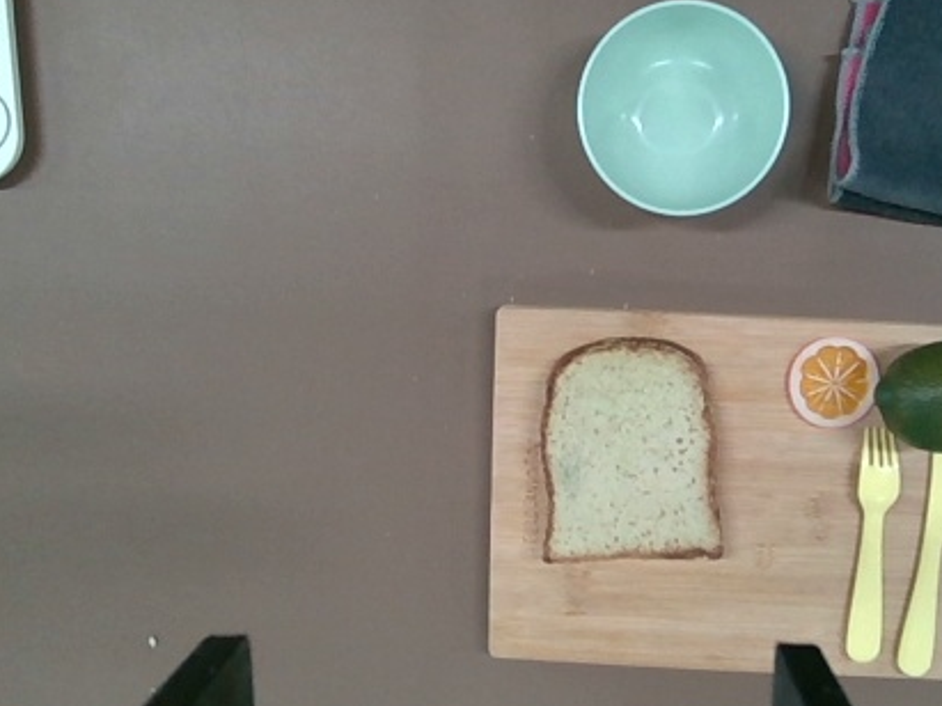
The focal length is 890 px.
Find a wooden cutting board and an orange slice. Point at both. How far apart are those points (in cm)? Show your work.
Wooden cutting board: at (693, 613), depth ≈ 58.9 cm
Orange slice: at (835, 372), depth ≈ 55.6 cm
Gap in the image plane ≈ 18.2 cm
Depth gap = 58.9 - 55.6 = 3.3 cm
Straight-line distance = sqrt(gap in the image plane^2 + depth gap^2) = sqrt(18.2^2 + 3.3^2) = 18.5 cm
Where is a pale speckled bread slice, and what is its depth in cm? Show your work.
Location: (626, 418)
Edges: (629, 337), (633, 555)
Size in the image = sqrt((633 - 629)^2 + (555 - 337)^2) = 218 px
Physical size ≈ 14.4 cm
Depth = focal length * physical size / size in the image = 890 * 14.4 / 218 = 58.8 cm
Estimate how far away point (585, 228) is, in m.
0.568
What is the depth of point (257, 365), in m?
0.589
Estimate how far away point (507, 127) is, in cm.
56.0
